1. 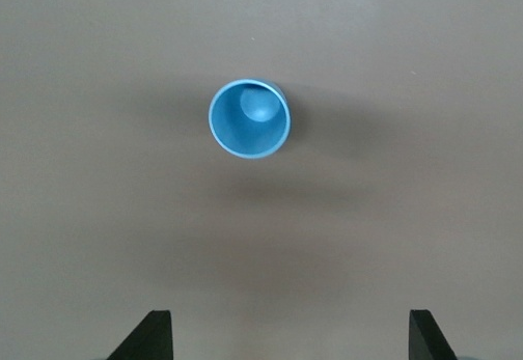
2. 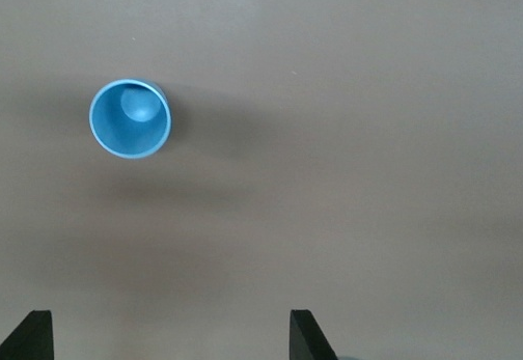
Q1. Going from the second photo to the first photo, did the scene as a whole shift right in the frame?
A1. yes

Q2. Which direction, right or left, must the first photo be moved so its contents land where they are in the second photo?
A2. left

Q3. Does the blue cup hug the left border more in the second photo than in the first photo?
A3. yes

